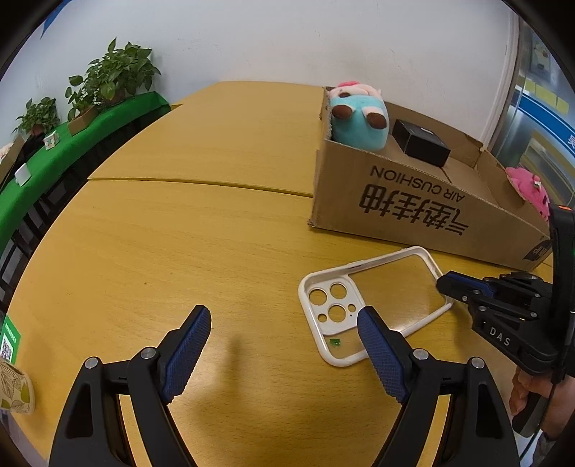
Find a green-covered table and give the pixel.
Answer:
[72, 144]

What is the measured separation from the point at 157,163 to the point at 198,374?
0.959 ft

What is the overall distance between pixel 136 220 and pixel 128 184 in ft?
0.291

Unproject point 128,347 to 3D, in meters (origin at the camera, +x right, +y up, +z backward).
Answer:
(-0.121, -0.078, -0.128)

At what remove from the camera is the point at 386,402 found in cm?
11.8

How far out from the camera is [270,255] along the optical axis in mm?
192

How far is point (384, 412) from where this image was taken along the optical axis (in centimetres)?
11.3

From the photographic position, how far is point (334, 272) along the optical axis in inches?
7.08

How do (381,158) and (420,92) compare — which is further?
(420,92)

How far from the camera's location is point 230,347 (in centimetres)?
14.1

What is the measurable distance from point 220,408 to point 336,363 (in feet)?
0.278

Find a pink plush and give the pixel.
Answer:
(528, 190)

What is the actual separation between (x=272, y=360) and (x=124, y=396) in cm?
12.2

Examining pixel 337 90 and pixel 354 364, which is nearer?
pixel 354 364

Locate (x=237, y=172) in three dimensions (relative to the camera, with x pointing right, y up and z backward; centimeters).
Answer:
(-5.9, 9.5, -26.4)

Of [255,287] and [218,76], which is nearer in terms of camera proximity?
[255,287]

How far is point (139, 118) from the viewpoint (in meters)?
0.763

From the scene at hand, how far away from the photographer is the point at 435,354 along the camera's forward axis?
5.46 inches

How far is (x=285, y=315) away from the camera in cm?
15.9
